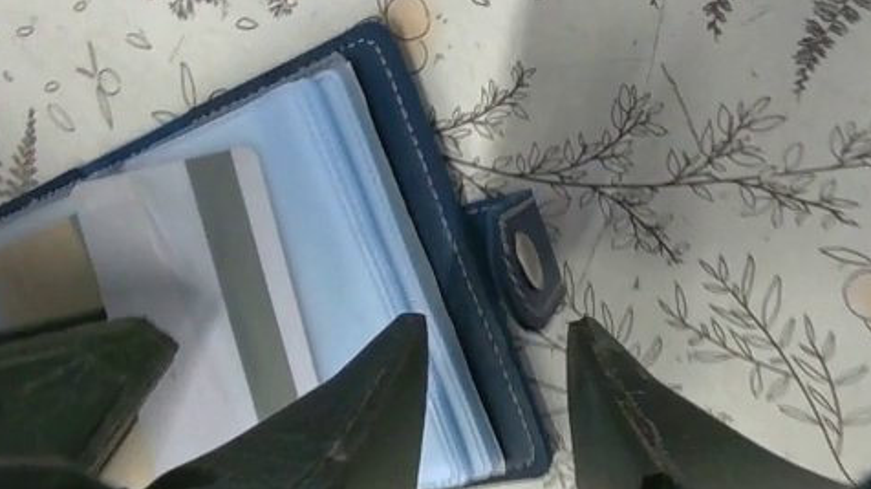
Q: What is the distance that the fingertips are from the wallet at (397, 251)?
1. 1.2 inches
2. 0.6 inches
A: 1
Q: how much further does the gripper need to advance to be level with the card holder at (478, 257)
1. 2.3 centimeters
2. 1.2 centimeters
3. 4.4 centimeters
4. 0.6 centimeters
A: 1
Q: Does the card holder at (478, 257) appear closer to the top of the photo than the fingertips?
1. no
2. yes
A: 2
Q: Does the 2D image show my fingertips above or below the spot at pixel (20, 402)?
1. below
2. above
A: 2
